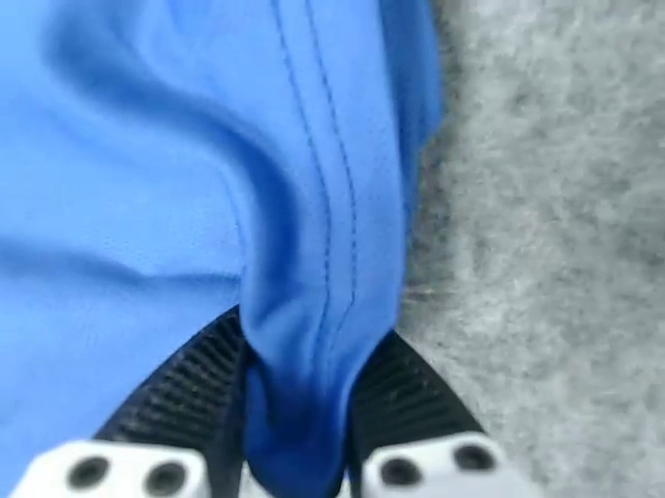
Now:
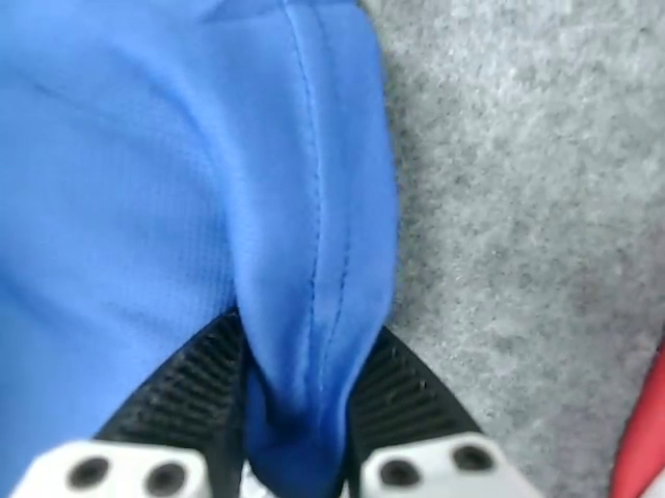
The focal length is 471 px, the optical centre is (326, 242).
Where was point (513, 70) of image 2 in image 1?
out of view
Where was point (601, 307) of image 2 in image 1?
out of view
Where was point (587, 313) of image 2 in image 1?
out of view
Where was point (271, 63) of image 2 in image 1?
out of view
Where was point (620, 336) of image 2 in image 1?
out of view
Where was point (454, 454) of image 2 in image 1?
on the gripper
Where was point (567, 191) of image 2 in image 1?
out of view
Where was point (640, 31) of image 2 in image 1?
out of view
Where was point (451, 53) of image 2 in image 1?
out of view
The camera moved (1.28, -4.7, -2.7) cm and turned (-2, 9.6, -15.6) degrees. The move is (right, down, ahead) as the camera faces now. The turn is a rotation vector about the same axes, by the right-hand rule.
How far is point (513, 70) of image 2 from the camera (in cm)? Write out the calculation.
Same point in image 1: out of view, so can't triangulate
Depth ~ 10.6 cm
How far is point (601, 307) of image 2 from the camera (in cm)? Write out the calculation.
Same point in image 1: out of view, so can't triangulate
Depth ~ 12.6 cm
